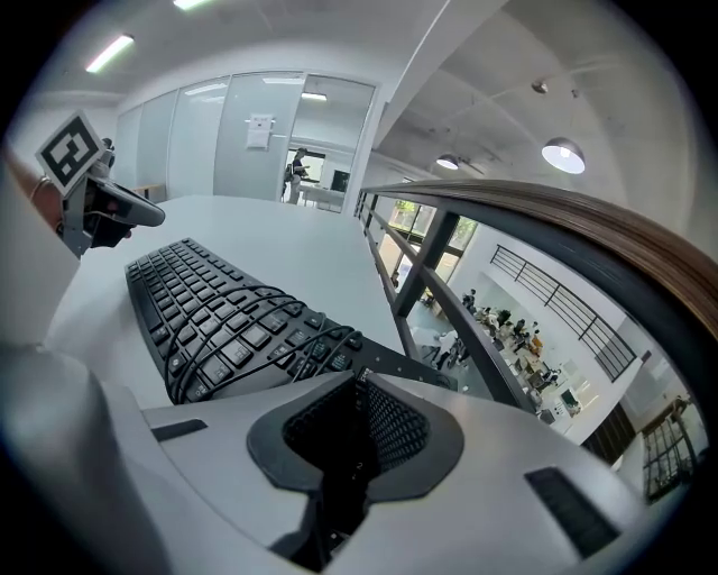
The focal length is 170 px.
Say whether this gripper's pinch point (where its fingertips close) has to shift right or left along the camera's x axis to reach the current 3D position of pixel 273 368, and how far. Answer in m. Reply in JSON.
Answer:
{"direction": "left", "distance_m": 0.054}

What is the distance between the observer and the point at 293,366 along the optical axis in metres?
0.110

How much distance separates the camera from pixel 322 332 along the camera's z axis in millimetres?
136

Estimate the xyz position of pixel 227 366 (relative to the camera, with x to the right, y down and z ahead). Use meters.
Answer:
(-0.092, 0.055, 0.093)

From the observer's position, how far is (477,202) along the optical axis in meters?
0.253

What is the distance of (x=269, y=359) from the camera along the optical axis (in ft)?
0.355

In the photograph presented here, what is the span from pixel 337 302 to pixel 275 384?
14.0 cm

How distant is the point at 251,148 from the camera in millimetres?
1541

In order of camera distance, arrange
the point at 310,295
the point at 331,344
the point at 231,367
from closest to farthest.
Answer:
1. the point at 231,367
2. the point at 331,344
3. the point at 310,295

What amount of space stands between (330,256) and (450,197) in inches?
11.96

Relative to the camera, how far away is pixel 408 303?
1.628 ft

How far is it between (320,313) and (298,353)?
4.8cm

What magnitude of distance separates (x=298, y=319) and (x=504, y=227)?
0.984ft

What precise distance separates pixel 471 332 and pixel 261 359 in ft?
0.892

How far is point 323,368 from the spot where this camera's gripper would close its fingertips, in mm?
22

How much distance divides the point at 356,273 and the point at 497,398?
290 mm

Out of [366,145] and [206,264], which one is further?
[366,145]

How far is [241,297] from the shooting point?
0.472ft

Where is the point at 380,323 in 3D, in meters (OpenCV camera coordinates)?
(0.027, 0.047, 0.214)

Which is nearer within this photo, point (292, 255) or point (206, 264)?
point (206, 264)

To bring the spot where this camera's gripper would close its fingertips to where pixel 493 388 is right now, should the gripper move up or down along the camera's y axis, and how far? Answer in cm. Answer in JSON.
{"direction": "down", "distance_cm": 7.5}

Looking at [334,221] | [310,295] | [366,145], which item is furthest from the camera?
[366,145]

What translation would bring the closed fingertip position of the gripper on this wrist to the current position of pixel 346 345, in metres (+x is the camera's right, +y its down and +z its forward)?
(-0.005, -0.004, 0.032)

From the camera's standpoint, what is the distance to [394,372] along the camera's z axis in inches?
5.02

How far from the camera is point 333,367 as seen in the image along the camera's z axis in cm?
11.8

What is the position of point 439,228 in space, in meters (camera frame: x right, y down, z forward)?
(0.190, -0.141, 0.371)

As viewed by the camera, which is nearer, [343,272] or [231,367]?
[231,367]
